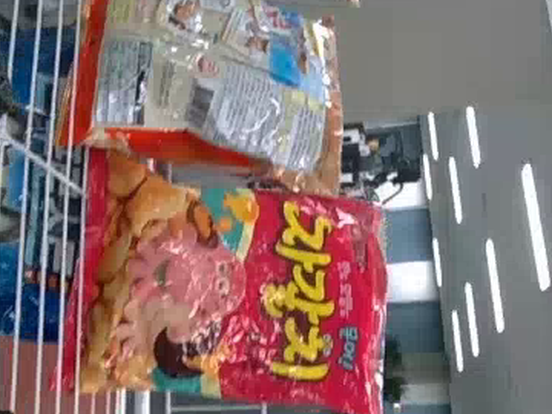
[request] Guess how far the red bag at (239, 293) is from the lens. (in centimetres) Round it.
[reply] 41 centimetres, roughly.
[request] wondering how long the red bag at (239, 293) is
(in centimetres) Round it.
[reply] It comes to about 22 centimetres.
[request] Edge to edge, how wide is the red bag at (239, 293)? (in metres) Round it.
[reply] Something like 0.15 metres.
